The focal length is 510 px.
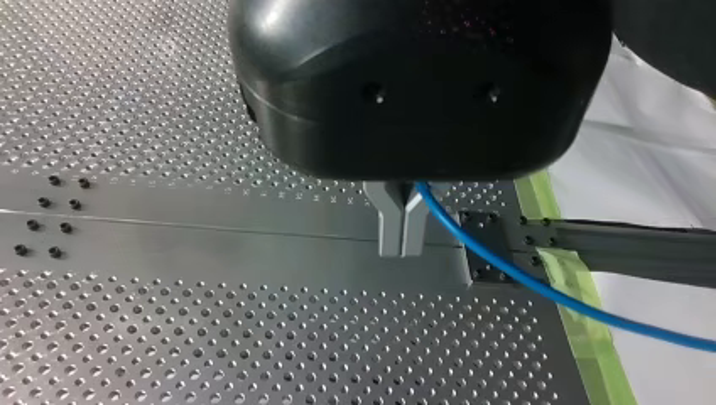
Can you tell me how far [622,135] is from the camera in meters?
0.785

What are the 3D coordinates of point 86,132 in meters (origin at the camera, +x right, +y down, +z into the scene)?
(-0.321, -0.100, 0.597)

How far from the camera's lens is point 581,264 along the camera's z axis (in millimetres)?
594

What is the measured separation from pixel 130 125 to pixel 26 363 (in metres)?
0.300

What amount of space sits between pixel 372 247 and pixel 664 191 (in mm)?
441

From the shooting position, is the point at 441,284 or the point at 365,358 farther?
the point at 441,284

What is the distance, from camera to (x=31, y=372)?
421 millimetres

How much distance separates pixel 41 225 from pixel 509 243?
49.6cm

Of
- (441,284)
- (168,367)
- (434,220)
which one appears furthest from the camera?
(434,220)

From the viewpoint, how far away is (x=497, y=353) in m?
0.506

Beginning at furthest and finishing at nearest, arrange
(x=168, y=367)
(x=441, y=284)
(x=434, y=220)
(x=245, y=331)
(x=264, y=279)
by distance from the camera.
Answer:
(x=434, y=220) > (x=441, y=284) > (x=264, y=279) > (x=245, y=331) > (x=168, y=367)

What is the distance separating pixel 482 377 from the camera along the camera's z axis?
487 mm

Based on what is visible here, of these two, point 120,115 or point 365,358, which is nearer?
point 365,358

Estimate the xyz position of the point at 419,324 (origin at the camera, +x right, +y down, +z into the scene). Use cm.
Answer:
(5.5, 10.6, 50.9)

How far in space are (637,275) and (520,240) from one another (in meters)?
0.143

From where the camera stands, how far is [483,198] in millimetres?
638

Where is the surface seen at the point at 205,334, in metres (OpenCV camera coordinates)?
(-0.145, 0.106, 0.469)

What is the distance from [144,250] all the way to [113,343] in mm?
100

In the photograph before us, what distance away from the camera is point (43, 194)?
533 millimetres

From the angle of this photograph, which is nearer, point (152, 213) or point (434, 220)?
point (152, 213)

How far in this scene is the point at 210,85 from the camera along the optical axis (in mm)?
686

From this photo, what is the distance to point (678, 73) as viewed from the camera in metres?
0.936

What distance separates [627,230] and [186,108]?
22.74 inches
